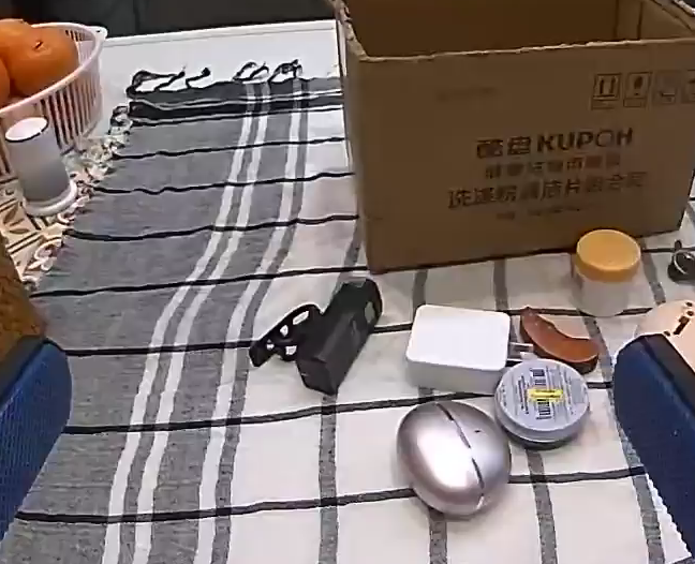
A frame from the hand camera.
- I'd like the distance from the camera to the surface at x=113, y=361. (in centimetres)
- 39 centimetres
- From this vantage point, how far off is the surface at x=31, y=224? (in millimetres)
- 501 millimetres
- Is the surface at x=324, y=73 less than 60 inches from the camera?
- yes
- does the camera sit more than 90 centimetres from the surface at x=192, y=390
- no
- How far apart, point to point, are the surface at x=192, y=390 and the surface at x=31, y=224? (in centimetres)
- 24 centimetres
